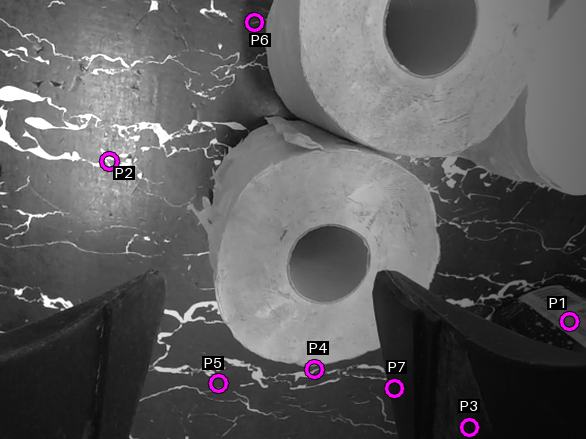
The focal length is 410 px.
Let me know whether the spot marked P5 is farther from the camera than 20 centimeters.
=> yes
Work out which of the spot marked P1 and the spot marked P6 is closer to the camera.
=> the spot marked P6
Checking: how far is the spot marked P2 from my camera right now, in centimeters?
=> 26.3 centimeters
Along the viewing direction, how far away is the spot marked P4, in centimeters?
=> 34.1 centimeters
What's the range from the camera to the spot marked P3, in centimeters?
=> 7.4 centimeters
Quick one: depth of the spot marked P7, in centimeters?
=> 12.1 centimeters
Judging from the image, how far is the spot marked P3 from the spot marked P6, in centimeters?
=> 24.6 centimeters
